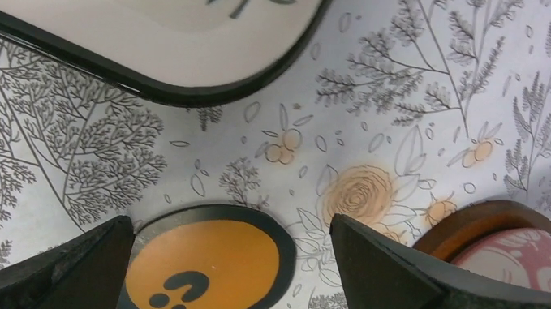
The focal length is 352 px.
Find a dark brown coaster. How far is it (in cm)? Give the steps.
Location: (479, 217)
Edge pixels: (414, 243), (540, 213)
Span in the image = sqrt((540 - 414)^2 + (243 - 213)^2) = 130 px
Actual span: about 7.4 cm
Depth = focal length * actual span / span in the image = 352 * 7.4 / 130 = 20.0 cm
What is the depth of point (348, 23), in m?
0.135
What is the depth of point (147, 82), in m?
0.112
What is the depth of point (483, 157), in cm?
18.1
